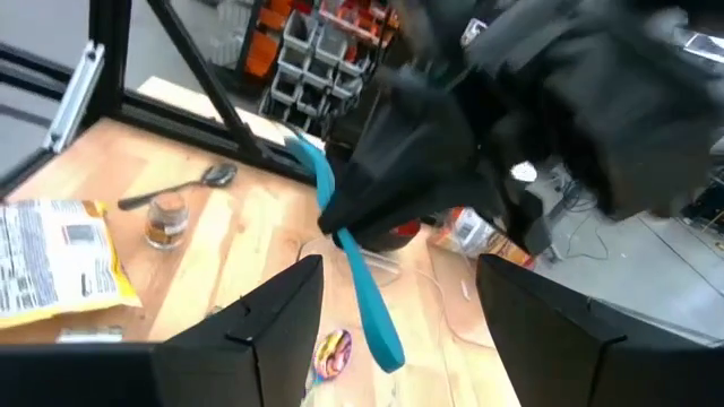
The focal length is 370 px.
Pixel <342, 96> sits 212 cm from the camera.
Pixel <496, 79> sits 14 cm from the camera.
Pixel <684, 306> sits 331 cm from the camera.
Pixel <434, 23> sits 14 cm from the camera.
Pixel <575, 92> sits 14 cm from the camera.
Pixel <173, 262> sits 41 cm from the camera.
